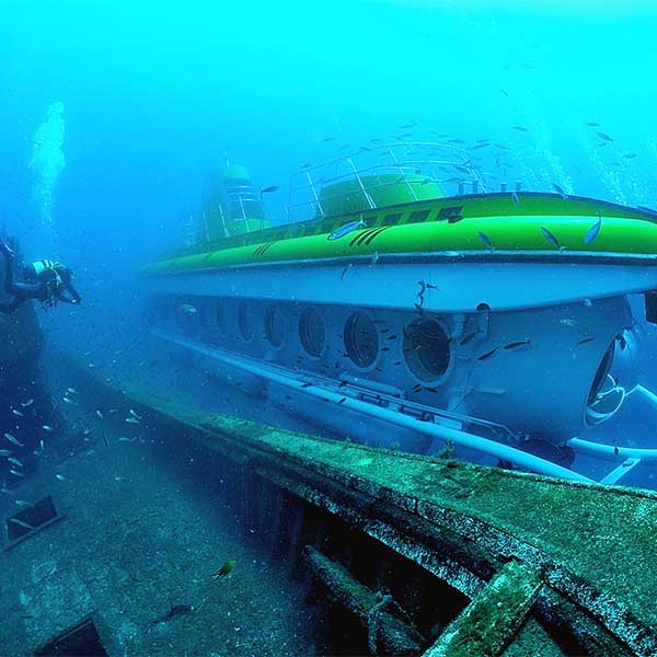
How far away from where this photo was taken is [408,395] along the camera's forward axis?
5.30 m

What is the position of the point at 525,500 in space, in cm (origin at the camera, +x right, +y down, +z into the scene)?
(88, 77, 181)

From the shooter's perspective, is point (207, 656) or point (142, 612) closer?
point (207, 656)

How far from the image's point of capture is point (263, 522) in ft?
10.7

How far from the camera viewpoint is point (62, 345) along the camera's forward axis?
734 inches

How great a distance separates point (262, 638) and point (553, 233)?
150 inches

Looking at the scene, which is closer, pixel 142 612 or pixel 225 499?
pixel 142 612

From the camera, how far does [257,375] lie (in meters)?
7.52

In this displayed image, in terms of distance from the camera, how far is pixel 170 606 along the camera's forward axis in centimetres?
297

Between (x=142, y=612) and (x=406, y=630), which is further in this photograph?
(x=142, y=612)

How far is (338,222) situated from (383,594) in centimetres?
545

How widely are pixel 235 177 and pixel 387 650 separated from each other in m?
14.2

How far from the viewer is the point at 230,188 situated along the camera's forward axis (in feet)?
44.9

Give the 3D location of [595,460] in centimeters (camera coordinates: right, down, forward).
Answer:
(585, 289, 885)

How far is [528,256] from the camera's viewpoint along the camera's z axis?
3656 mm

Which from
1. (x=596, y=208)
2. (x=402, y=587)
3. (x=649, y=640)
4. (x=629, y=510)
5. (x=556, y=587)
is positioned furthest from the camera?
(x=596, y=208)

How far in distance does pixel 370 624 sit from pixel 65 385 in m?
14.7

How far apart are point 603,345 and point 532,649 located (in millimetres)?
3672

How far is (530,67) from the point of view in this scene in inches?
353

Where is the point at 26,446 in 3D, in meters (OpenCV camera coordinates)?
(-5.43, 2.12, 7.27)

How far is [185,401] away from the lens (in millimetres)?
10844

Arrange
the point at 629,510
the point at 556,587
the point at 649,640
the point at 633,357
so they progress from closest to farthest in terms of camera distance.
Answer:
the point at 649,640 → the point at 556,587 → the point at 629,510 → the point at 633,357

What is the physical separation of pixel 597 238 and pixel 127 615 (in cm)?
484
